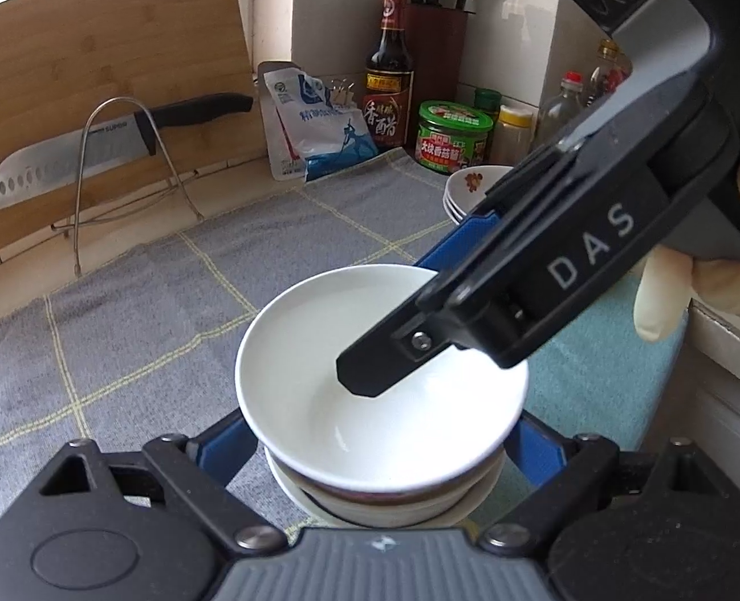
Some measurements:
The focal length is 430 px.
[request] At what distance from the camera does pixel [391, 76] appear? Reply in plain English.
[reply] The distance between the lens and pixel [391, 76] is 50.0 centimetres.
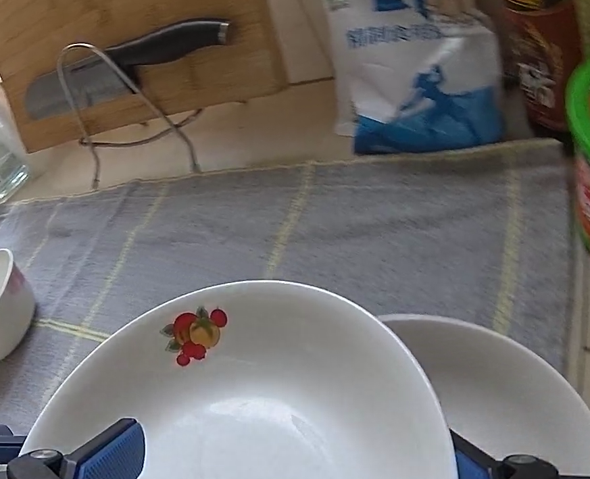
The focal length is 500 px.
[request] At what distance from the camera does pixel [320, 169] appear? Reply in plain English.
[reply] The distance between the lens and pixel [320, 169] is 35.2 centimetres.
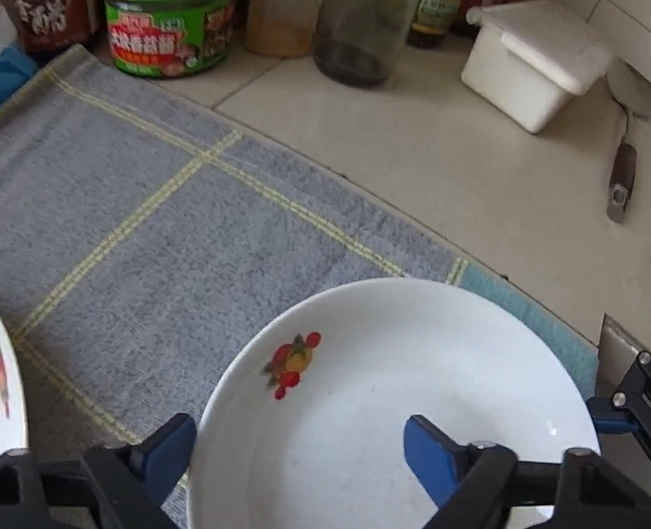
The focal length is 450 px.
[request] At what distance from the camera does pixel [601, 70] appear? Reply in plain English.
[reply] The distance between the lens and pixel [601, 70] is 31.6 centimetres.
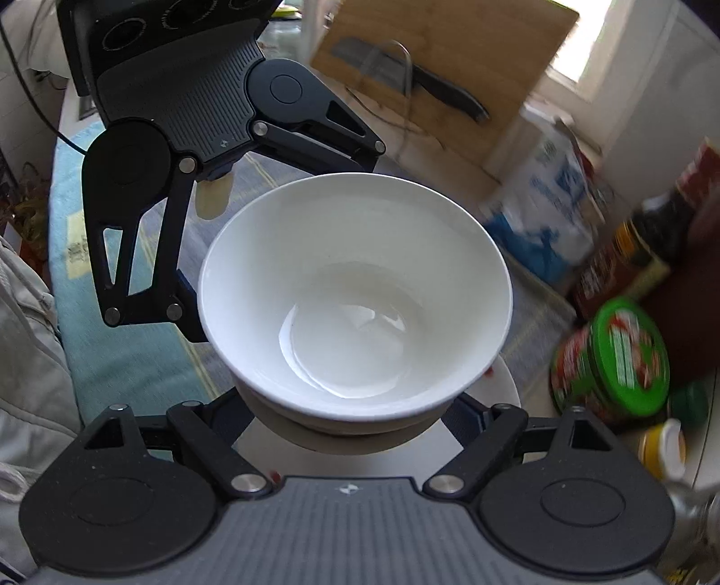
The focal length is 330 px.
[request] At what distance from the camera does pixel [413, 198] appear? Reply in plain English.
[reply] The distance between the lens and pixel [413, 198] is 13.4 centimetres.
